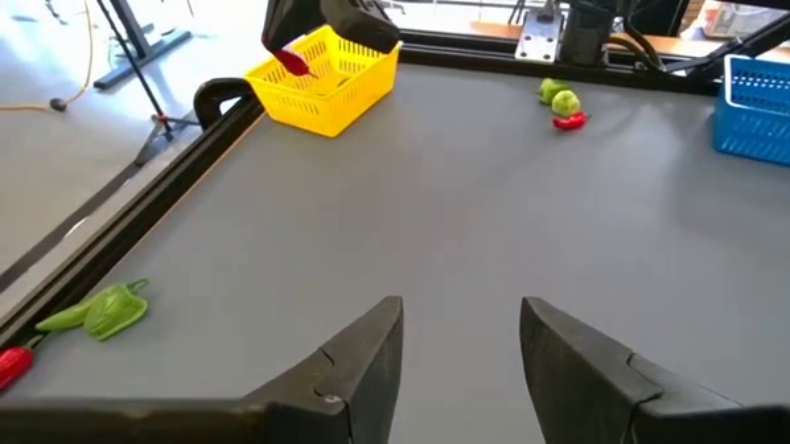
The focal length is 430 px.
> Advance the TCP 3.4 inches along its approach direction: would it remain short of the green pepper at [119, 307]? Return a boolean.
true
> Advance the TCP 30 inches along its approach direction: would it remain short of the red chili at [571, 123]? Return a boolean.
false
> Up or down in my own frame, to aim at the red chili at [571, 123]?
Move up in the image.
> Exercise: find the lateral displacement from the fingertips to the green pepper at [119, 307].
8.8 inches left, approximately.
